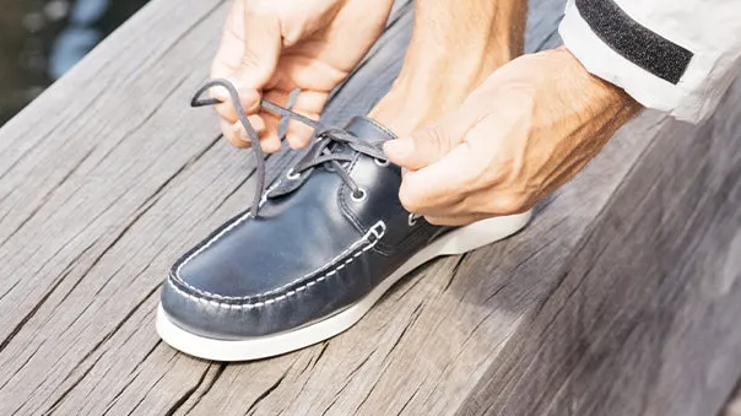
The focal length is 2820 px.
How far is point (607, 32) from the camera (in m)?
1.826
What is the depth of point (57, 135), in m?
2.066
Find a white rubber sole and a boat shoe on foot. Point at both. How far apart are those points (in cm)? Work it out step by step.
White rubber sole: pixel (341, 317), depth: about 188.9 cm
Boat shoe on foot: pixel (306, 249), depth: about 187.6 cm
Offset in the image plane: about 5.1 cm
Depth offset = 188.9 - 187.6 = 1.3 cm
Distance = sqrt(offset in the image plane^2 + depth offset^2) = sqrt(5.1^2 + 1.3^2) = 5.3 cm
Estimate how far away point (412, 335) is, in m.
1.900
